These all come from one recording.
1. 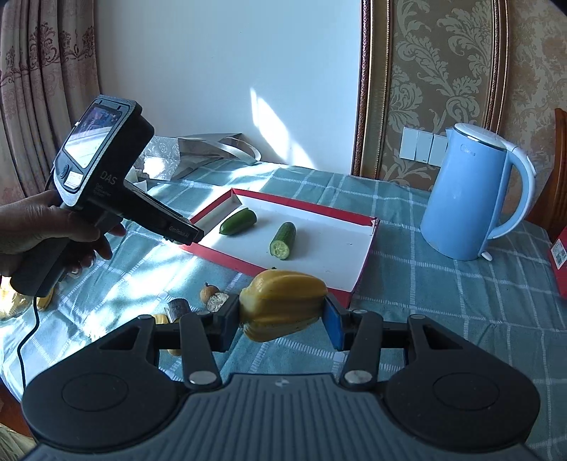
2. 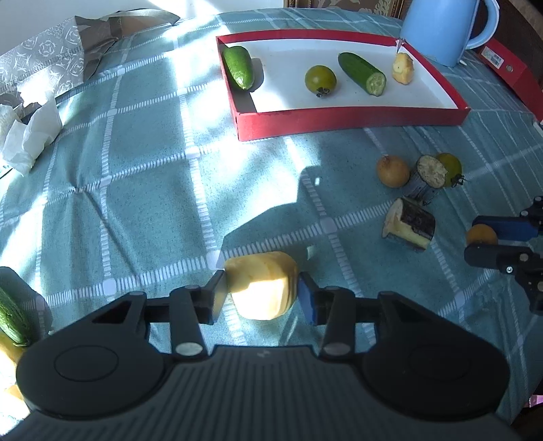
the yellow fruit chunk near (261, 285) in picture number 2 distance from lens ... 13.3 cm
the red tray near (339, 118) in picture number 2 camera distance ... 21.9 cm
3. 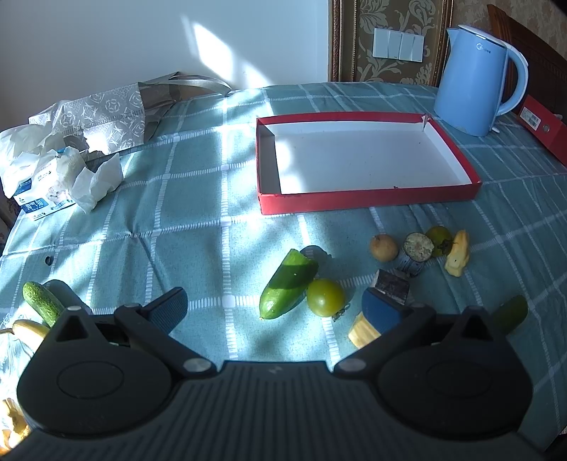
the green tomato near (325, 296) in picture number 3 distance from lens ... 21.8 cm
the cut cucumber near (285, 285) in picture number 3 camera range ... 22.5 cm
